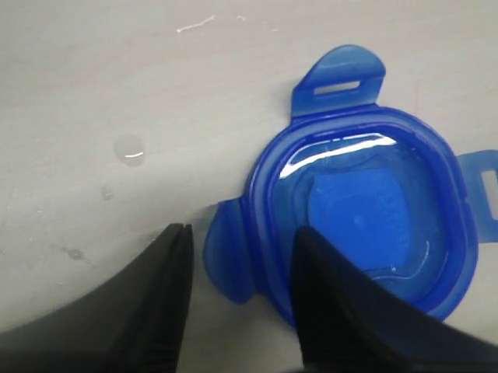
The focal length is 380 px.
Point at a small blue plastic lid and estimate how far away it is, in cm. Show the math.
Position in the image: (356, 170)
Endpoints: (264, 151), (469, 284)
Size in pixels = sqrt((469 - 264)^2 + (284 - 151)^2) = 244 px
Physical size ≈ 8.8 cm
Distance = focal length * physical size / size in pixels = 380 * 8.8 / 244 = 13.7 cm
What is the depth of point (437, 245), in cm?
14.4
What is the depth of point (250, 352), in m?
0.138
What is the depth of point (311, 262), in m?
0.100
